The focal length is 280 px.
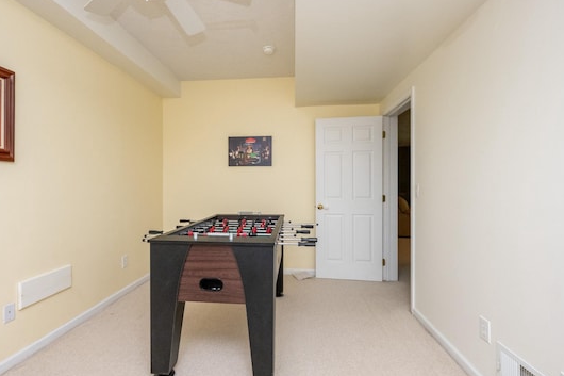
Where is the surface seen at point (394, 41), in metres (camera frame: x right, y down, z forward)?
(0.80, -1.07, 2.09)

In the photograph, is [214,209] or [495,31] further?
[214,209]

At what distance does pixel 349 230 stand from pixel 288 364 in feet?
6.52

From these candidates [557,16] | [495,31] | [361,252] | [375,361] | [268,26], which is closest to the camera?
[557,16]

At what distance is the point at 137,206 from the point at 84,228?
2.71 feet

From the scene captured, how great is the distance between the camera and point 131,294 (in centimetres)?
292

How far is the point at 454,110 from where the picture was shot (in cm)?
197

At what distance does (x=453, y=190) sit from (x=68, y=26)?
9.87 ft

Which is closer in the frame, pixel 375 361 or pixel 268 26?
pixel 375 361

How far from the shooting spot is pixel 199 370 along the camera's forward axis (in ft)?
5.81

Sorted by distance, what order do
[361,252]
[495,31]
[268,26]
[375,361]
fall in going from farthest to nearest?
[361,252] > [268,26] > [375,361] > [495,31]

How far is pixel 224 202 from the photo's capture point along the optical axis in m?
3.76

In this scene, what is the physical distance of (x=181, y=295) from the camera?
1.63 m

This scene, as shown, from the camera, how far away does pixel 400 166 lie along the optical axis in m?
7.27

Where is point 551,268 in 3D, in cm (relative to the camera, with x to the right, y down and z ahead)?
(113, 34, 128)

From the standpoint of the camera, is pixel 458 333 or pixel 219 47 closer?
pixel 458 333

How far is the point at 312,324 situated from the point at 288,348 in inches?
16.6

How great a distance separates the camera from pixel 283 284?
3.29m

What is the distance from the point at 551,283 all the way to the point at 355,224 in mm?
2299

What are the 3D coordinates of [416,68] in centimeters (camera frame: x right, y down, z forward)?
(118, -106, 256)

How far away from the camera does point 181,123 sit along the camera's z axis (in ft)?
12.3

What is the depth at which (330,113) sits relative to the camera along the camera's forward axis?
3.75 m

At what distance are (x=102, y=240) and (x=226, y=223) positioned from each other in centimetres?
121
